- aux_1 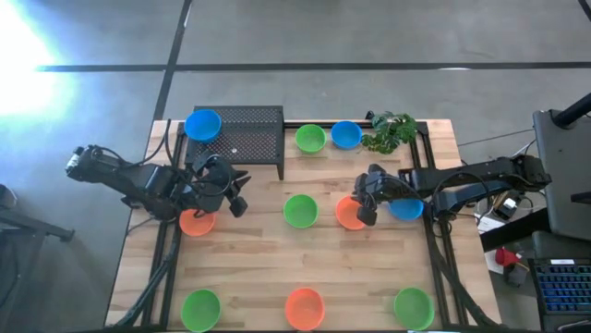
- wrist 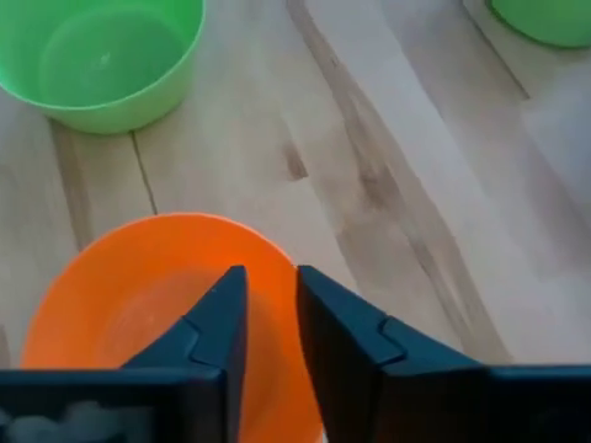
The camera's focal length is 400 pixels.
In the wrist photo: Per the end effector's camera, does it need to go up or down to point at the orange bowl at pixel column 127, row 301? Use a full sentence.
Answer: Per the wrist feed, pointing the jaws at the orange bowl at pixel column 127, row 301 needs a move down.
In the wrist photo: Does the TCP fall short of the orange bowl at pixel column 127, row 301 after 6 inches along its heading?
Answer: No
